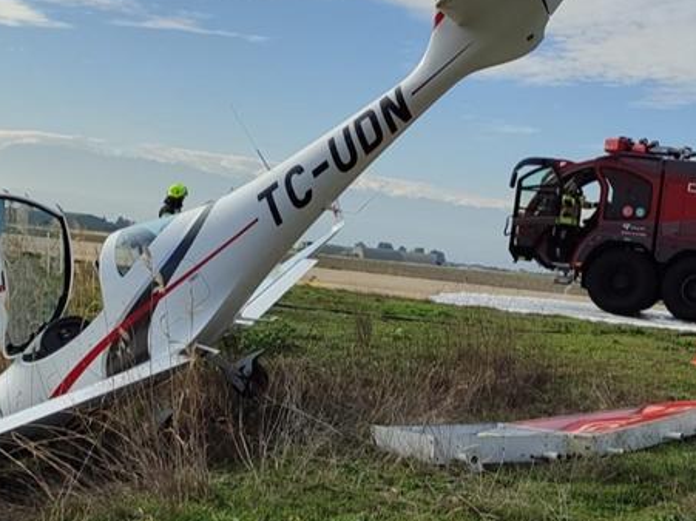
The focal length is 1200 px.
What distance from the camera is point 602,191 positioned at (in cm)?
1956

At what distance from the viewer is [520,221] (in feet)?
65.7

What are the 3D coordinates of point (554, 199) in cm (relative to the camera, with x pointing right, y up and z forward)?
(343, 101, 1989)

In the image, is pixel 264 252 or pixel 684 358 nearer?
pixel 264 252

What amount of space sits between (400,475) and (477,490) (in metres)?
0.52

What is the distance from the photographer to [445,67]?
7789mm

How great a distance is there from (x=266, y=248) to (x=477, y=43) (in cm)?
191

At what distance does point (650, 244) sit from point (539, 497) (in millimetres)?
13907

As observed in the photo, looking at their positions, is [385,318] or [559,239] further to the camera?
[559,239]

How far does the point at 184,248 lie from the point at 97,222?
0.88 metres

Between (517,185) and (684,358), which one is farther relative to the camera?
(517,185)

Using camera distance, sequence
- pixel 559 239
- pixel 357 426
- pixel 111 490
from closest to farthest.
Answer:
pixel 111 490 < pixel 357 426 < pixel 559 239

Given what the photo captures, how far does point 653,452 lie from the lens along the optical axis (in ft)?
24.5

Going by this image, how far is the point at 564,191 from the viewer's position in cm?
1983

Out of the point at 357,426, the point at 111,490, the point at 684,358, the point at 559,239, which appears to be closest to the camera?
the point at 111,490

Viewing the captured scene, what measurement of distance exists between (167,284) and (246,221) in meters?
0.65

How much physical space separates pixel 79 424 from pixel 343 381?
2.28 metres

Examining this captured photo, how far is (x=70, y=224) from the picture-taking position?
24.5ft

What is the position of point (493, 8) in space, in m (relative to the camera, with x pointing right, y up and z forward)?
(0.92, 1.61, 7.63)

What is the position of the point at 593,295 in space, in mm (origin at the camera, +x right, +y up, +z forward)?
(4007, -567, 19575)

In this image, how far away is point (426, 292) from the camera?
84.9 ft

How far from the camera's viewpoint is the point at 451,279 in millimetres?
35009

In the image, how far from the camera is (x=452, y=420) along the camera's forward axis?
8.14 metres
